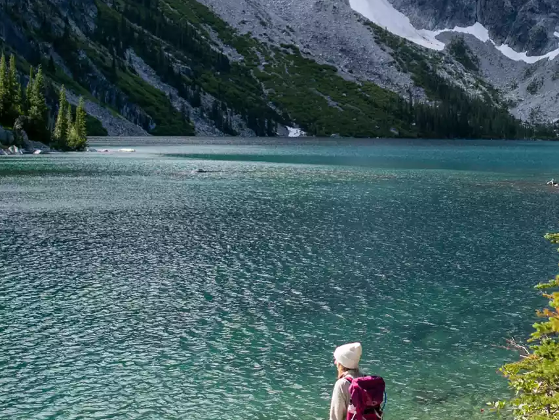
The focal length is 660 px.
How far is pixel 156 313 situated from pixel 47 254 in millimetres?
17915

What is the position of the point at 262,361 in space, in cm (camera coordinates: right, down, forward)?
(-73, 663, 2859)

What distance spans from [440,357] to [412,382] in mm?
3361

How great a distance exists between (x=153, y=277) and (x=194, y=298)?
597cm

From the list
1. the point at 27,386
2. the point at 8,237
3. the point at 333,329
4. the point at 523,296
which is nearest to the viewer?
the point at 27,386

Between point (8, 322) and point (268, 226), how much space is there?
107 feet

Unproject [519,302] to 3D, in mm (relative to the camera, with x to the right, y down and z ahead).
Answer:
(14072, 5430, 37330)

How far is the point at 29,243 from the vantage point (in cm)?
5379

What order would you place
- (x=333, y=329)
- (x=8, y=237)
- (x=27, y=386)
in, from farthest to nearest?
(x=8, y=237) > (x=333, y=329) > (x=27, y=386)

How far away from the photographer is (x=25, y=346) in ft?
98.9

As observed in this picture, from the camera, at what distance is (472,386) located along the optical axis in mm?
25703

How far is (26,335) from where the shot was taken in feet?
104

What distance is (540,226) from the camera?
63.1 metres

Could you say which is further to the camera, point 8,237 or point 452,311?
point 8,237

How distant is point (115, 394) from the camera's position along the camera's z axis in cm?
2501

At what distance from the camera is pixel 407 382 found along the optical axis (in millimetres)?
26149

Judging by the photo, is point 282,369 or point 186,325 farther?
point 186,325

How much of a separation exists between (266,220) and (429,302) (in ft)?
102

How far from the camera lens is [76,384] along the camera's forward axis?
2587 cm

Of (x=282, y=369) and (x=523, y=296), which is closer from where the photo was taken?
(x=282, y=369)

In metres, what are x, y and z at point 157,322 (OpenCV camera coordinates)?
(-6.18, 5.77, 34.09)

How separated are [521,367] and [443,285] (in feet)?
80.2

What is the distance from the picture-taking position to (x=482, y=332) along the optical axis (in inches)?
1268
